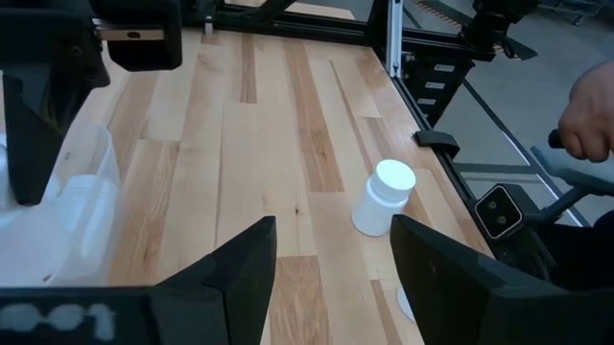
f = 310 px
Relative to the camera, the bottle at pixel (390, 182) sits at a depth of 0.259 meters.
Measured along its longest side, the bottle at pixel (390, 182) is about 0.078 meters.
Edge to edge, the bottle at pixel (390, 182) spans 0.035 meters.
